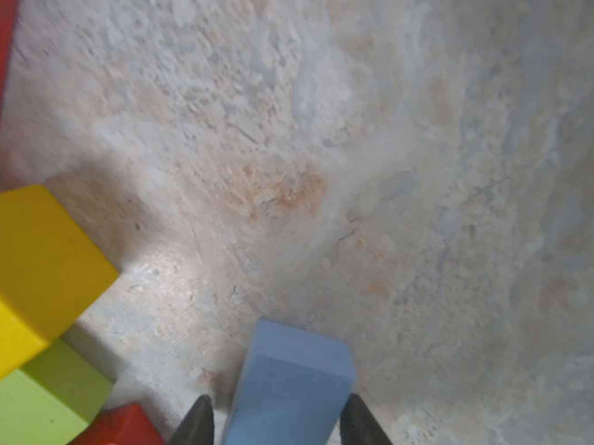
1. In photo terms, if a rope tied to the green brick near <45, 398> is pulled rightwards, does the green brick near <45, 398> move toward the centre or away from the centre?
toward the centre
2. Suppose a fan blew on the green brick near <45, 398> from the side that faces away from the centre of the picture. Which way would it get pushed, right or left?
right
